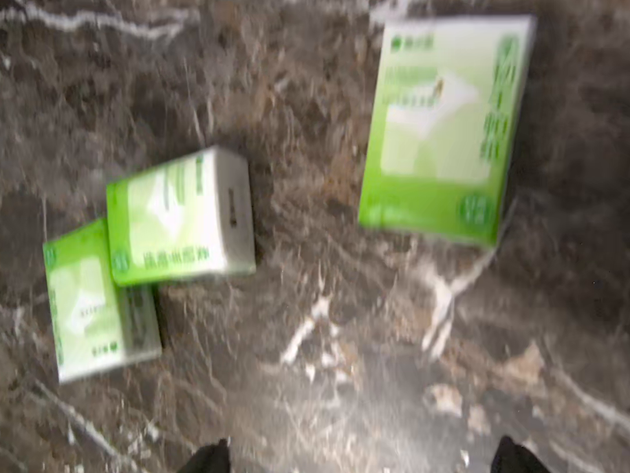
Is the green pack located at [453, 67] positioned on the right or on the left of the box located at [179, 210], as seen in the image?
right
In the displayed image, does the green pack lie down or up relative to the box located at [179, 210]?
up
